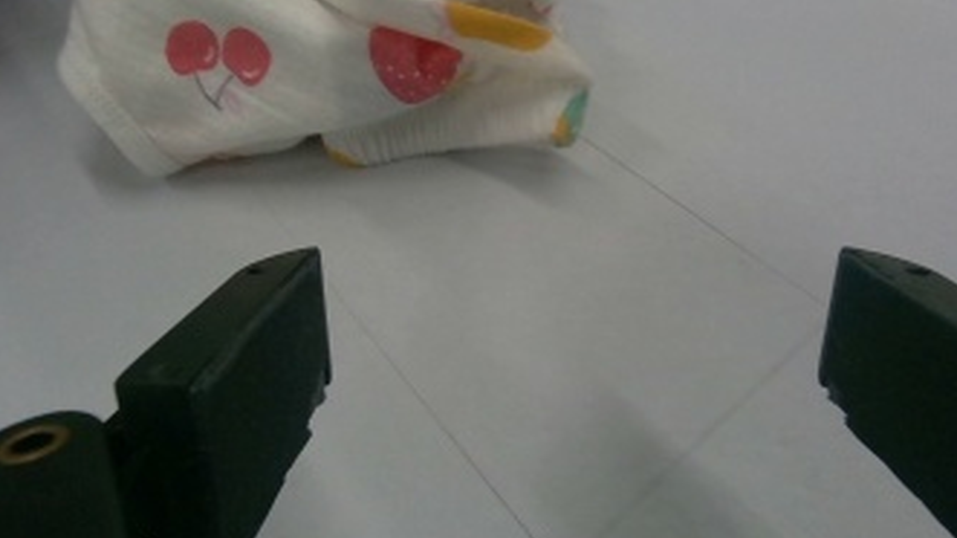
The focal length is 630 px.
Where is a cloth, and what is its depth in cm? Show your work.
Position in the image: (284, 21)
Edge pixels: (67, 36), (559, 36)
Span in pixels = 559 − 67 = 492 px
Actual span ≈ 14.3 cm
Distance from the camera = focal length × actual span ÷ span in pixels = 630 × 14.3 ÷ 492 = 18.3 cm
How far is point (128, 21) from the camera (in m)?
0.170
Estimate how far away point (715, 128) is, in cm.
20.7
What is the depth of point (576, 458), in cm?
14.2
